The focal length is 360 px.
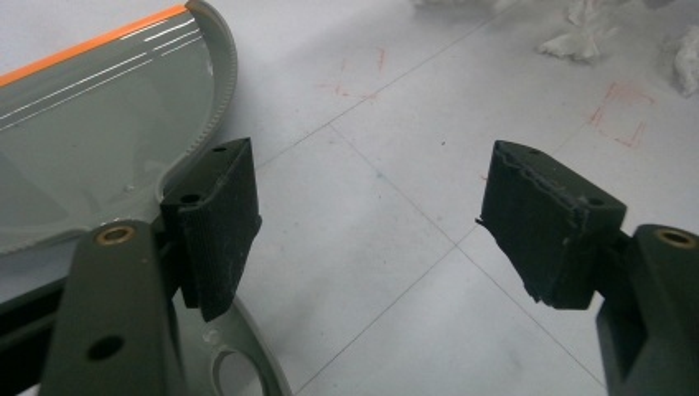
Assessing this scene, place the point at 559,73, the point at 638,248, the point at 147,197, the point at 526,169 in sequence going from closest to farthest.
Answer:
the point at 638,248, the point at 526,169, the point at 147,197, the point at 559,73

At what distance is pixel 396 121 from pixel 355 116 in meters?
0.023

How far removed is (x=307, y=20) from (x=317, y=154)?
110 mm

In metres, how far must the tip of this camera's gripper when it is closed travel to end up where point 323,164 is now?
0.080

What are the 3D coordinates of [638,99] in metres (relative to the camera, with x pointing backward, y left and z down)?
(-0.210, -0.171, -0.058)

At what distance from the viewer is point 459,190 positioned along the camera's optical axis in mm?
178

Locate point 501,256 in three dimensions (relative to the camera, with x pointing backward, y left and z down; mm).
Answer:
(-162, -69, 26)

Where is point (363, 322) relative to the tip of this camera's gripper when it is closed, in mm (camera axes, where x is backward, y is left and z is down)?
(-39, -1, 56)

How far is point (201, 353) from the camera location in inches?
5.22

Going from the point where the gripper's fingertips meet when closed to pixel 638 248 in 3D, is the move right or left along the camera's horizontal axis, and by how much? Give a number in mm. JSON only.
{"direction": "right", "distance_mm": 51}

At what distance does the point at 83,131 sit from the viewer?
0.190 meters

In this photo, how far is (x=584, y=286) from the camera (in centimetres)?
7.9

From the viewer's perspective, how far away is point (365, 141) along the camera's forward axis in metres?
0.192

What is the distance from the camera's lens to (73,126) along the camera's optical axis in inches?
7.55

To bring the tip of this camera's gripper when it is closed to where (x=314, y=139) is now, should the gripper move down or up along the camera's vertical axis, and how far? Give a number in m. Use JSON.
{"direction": "up", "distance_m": 0.027}

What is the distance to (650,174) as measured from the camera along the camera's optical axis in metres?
0.185

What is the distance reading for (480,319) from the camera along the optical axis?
149mm

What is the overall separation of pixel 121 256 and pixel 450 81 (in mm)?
197

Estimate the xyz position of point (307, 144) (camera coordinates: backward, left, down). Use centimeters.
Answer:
(-19.0, 2.2, -2.9)

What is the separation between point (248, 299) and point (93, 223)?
3.26 inches

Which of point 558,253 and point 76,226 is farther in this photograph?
point 76,226

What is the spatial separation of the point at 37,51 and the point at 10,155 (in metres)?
0.078

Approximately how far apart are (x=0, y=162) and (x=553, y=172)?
0.245 m

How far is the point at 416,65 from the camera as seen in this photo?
8.67 inches

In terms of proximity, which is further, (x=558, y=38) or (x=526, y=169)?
(x=558, y=38)

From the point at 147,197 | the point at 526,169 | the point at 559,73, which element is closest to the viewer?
the point at 526,169

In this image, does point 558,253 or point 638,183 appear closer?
point 558,253
